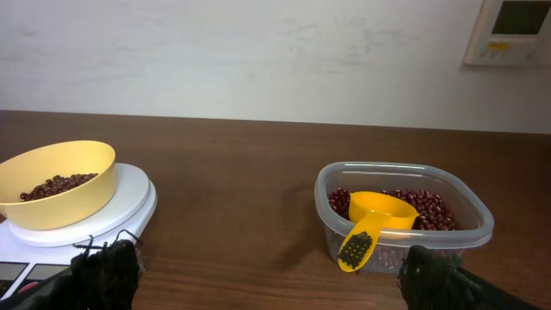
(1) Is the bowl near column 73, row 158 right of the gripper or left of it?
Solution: Left
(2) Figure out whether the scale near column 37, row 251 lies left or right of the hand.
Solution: Left
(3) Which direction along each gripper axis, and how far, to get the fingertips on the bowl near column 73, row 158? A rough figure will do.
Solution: 25 centimeters left, then 8 centimeters down, then 24 centimeters forward
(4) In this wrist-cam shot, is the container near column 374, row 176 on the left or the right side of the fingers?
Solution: Right
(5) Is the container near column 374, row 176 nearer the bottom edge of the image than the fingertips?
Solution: No
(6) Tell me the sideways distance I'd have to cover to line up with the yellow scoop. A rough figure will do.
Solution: 9 centimeters right
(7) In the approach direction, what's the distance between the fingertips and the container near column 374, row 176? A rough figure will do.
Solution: 22 centimeters
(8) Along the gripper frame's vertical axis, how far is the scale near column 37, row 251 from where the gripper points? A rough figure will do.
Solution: 13 centimeters down
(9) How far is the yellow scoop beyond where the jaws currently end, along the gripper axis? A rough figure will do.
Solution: 13 centimeters
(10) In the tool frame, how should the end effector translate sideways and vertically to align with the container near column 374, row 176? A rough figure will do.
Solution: 12 centimeters right, then 9 centimeters down
